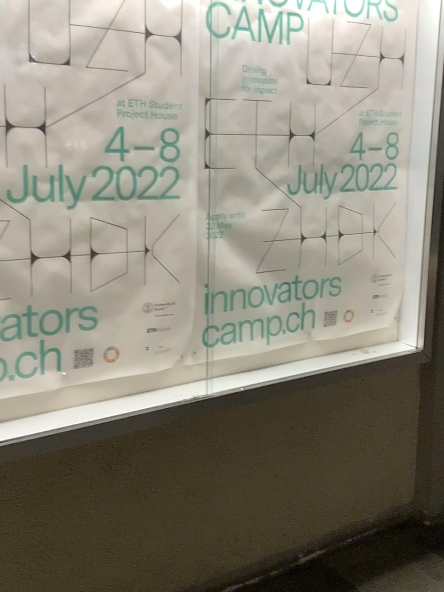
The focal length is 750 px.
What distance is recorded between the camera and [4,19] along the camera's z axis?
181cm

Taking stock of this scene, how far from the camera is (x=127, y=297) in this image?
2152 mm

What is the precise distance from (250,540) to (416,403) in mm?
855

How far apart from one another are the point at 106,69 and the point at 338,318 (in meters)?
1.17

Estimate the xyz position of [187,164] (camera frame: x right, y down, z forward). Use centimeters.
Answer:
(-10, -38, 217)

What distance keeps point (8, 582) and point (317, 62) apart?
1.79m

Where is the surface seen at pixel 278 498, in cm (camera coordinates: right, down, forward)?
(20, 71, 267)

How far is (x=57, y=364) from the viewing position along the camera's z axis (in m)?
2.08

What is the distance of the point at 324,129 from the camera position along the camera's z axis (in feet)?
7.91

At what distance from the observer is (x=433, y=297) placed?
2839 mm

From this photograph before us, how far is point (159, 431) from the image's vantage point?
234 cm

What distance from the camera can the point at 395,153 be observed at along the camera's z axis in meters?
2.60

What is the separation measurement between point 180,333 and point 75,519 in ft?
2.02

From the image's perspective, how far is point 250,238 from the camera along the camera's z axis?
2346 mm

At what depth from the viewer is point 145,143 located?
208 cm

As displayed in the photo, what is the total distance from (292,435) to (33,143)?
4.47 feet

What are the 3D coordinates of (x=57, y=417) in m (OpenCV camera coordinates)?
(-0.44, 0.32, 2.05)
